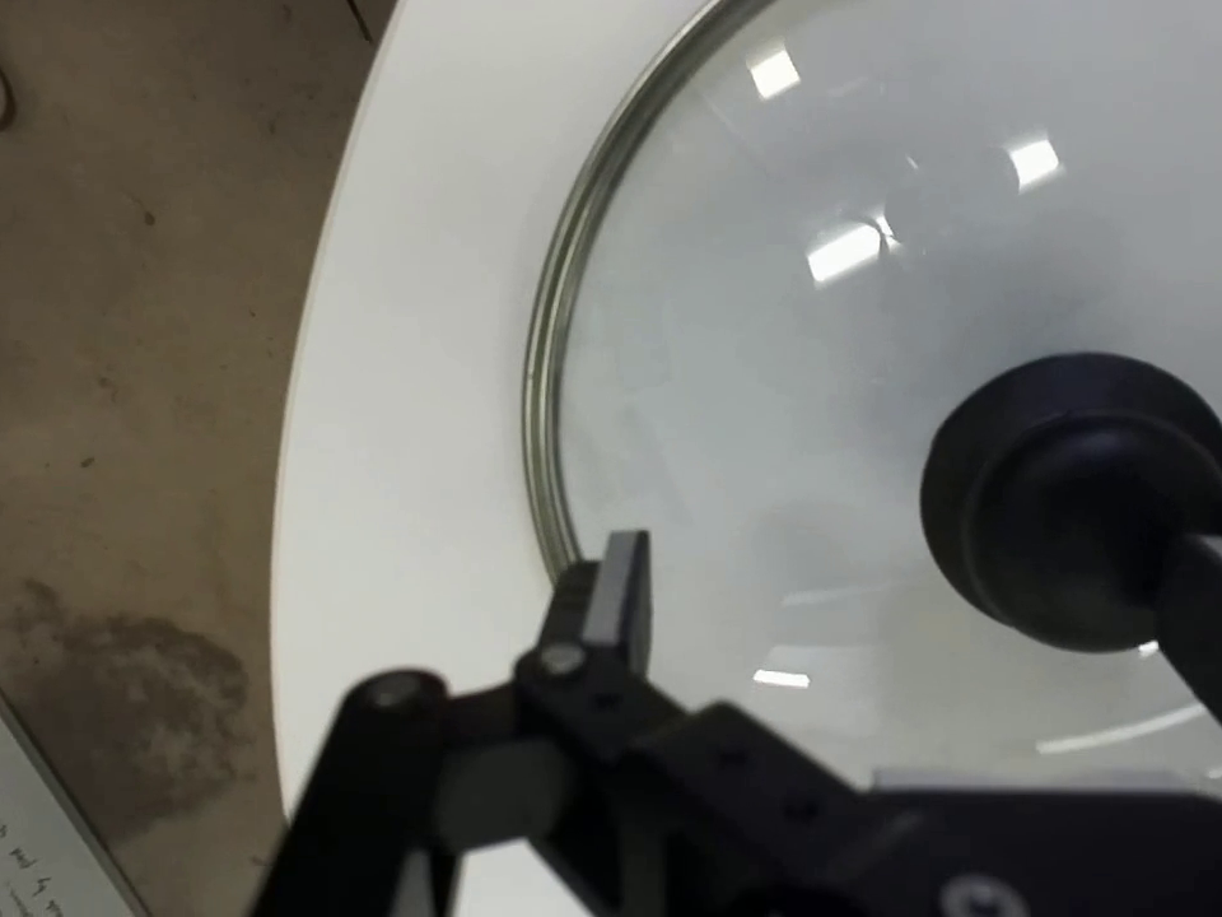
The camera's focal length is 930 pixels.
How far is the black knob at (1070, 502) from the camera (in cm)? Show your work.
True size ~ 5.8 cm
Endpoints: (983, 611), (1173, 376)
Apparent size = sqrt((1173 - 983)**2 + (611 - 376)**2) = 302 px
Distance from the camera = focal length * true size / apparent size = 930 * 5.8 / 302 = 17.9 cm
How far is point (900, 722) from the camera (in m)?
0.252
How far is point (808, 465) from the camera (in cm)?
23.6
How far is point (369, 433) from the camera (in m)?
0.256
